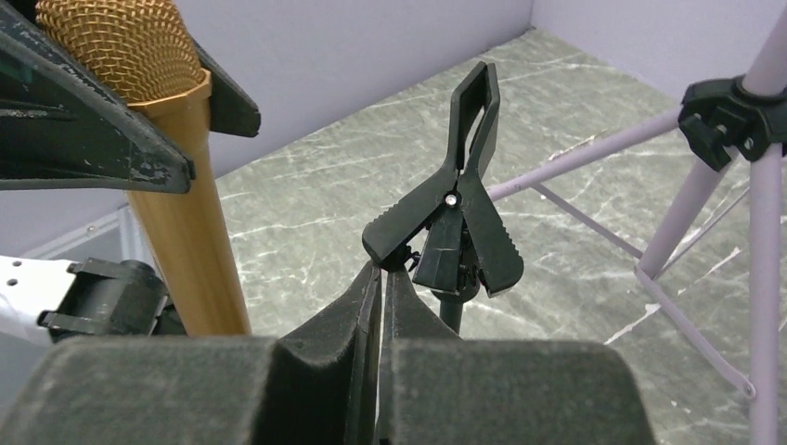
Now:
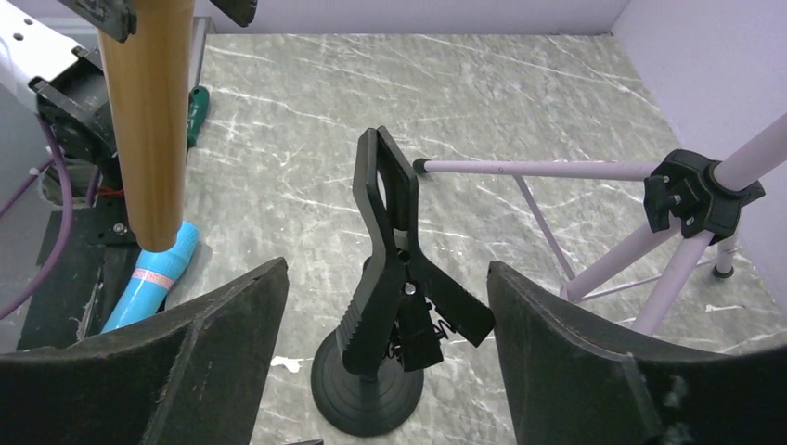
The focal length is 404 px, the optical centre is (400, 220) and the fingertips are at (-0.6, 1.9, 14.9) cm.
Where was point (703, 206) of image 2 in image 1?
[754, 123]
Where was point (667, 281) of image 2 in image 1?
[761, 210]
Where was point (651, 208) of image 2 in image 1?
[702, 148]
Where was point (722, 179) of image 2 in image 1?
[758, 89]
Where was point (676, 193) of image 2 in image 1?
[717, 124]
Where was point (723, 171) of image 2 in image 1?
[753, 80]
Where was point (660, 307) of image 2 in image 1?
[769, 240]
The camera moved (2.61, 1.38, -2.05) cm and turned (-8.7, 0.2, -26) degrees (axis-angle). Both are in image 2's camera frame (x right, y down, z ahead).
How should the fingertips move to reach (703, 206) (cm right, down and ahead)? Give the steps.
In image 1: (754, 123)
Lens distortion: small
Without the rotation = (754, 123) rotated by (8.7, -0.2, 26) degrees = (778, 229)
Shift in x = 778 − 703 = 75 px
Pixels from centre = 778 − 400 = 378 px
Depth = (focal length × move right − pixels from centre × move ahead) / shift = (404 × 2.61 − 378 × (-2.05)) / 75 = (1054.44 − (-774.9)) / 75 = 1829.34 / 75 = 24.4 cm
Right of the camera ≈ 18.5 cm
Down from the camera ≈ -0.9 cm
Offset = (right, down, depth) − fingertips = (18.5, -0.9, 24.4) − (-0.6, 1.9, 14.9) = (19.1, -2.8, 9.5) cm
Between the fingers? no
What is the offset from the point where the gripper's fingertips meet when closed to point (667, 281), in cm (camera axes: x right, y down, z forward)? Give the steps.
In image 1: (761, 210)
Lens distortion: small
Without the rotation = (761, 210) rotated by (8.7, -0.2, 26) degrees = (735, 308)
Shift in x = 735 − 667 = 68 px
Pixels from centre = 735 − 400 = 335 px
Depth = (focal length × move right − pixels from centre × move ahead) / shift = (404 × 2.61 − 335 × (-2.05)) / 68 = (1054.44 − (-686.75)) / 68 = 1741.19 / 68 = 25.6 cm
Right of the camera ≈ 17.1 cm
Down from the camera ≈ 3.9 cm
Offset = (right, down, depth) − fingertips = (17.1, 3.9, 25.6) − (-0.6, 1.9, 14.9) = (17.7, 2.0, 10.7) cm
Between the fingers? no
